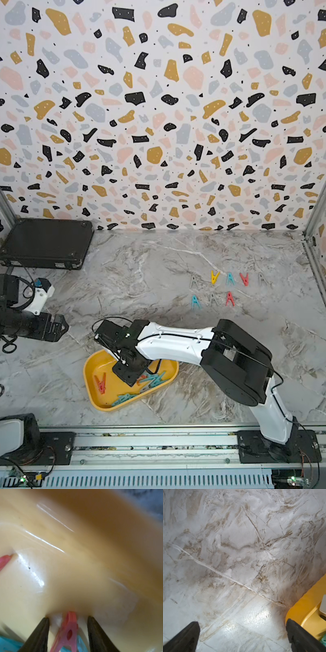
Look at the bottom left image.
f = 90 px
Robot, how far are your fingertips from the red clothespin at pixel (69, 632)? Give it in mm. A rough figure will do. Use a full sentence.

Right now, the red clothespin at pixel (69, 632) is 10 millimeters from the gripper tips.

